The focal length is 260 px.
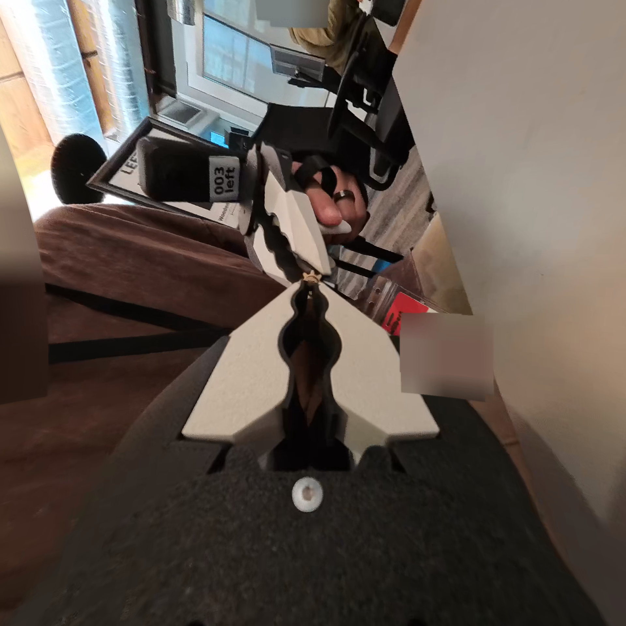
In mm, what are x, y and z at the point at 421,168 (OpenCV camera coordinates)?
(750, -995, 1812)

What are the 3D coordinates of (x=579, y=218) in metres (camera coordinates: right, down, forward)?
(0.107, -0.038, 0.105)

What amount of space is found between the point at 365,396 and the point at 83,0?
3.959 meters

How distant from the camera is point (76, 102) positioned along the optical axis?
2.285 m

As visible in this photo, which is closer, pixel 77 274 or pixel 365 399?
pixel 365 399

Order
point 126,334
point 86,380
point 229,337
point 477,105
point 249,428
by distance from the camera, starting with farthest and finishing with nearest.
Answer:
point 126,334 → point 86,380 → point 477,105 → point 229,337 → point 249,428

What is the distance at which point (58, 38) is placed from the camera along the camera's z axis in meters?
1.992

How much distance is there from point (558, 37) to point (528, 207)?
10.2 centimetres

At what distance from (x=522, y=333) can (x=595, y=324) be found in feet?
0.081

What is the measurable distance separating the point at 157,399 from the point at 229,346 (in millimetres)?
26

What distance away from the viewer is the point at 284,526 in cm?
4.5

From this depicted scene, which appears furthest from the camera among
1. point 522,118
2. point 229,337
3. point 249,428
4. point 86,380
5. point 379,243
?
point 379,243

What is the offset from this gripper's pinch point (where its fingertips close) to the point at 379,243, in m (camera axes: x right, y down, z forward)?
(0.550, -0.559, 2.023)

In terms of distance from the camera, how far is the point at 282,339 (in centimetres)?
9.5

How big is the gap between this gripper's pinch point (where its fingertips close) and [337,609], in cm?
12.8

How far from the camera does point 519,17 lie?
0.596 feet

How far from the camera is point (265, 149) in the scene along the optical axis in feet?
0.677

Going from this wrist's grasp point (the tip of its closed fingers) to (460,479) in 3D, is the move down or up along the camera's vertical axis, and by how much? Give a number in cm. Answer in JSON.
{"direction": "down", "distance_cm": 5.0}

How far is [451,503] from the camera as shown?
0.158 feet

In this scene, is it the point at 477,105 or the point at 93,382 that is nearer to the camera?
the point at 477,105

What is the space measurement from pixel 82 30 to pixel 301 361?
15.264 ft

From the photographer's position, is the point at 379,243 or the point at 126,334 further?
the point at 379,243

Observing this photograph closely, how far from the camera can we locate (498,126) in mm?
170

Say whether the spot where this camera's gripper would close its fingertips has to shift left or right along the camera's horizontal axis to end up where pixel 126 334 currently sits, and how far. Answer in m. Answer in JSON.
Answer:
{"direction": "left", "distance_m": 0.184}

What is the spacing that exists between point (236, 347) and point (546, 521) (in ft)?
0.388

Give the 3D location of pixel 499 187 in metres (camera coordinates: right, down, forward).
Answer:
(0.108, -0.073, 0.153)

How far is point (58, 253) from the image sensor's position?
0.869 ft
